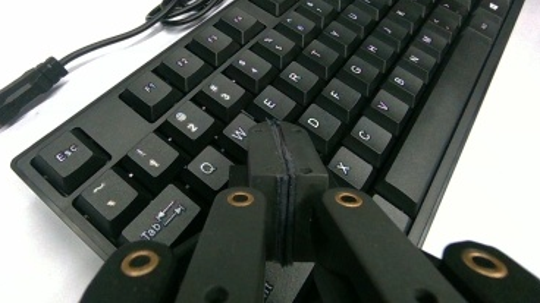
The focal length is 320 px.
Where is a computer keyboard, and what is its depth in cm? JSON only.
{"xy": [352, 50], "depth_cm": 15.8}
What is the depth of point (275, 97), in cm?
13.2
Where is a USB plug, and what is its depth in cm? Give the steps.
Position in the image: (9, 100)
Edge pixels: (3, 89), (20, 111)
Span in pixels = √((20 - 3)² + (111 - 89)²) = 28 px
Real span ≈ 1.1 cm
Distance from the camera = focal length × real span / span in pixels = 320 × 1.1 / 28 = 12.6 cm
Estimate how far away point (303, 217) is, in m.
0.077
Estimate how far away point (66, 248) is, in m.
0.112
